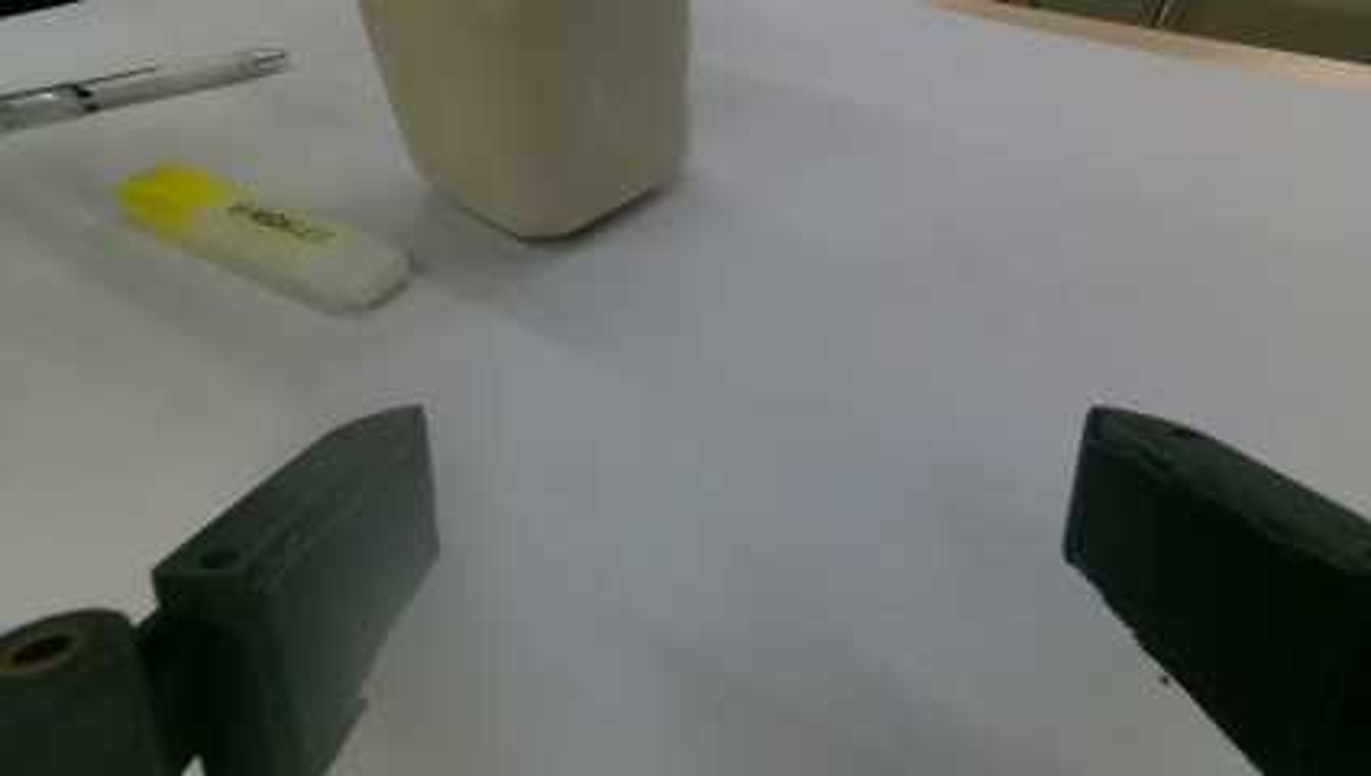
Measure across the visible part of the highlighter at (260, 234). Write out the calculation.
Real size: about 2.6 cm
Endpoints: (245, 273), (274, 198)
Apparent size = sqrt((274 - 245)^2 + (273 - 198)^2) = 80 px
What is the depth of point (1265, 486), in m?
0.06
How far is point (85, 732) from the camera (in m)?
0.05
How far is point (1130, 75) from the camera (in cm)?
30.9
